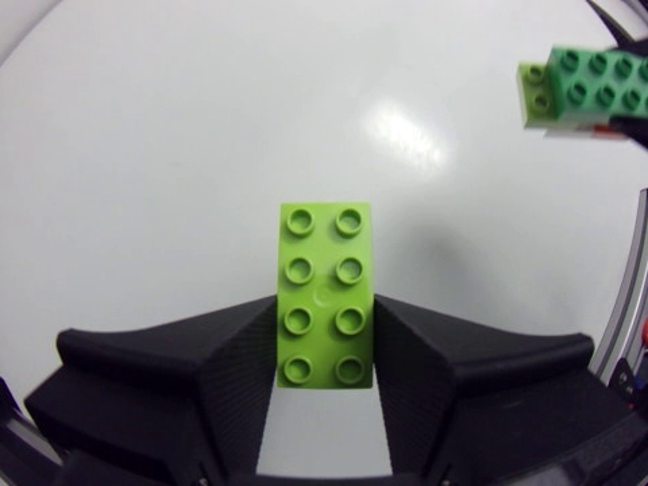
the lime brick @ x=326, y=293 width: 1.2 inches
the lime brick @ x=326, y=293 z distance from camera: 3.8 inches
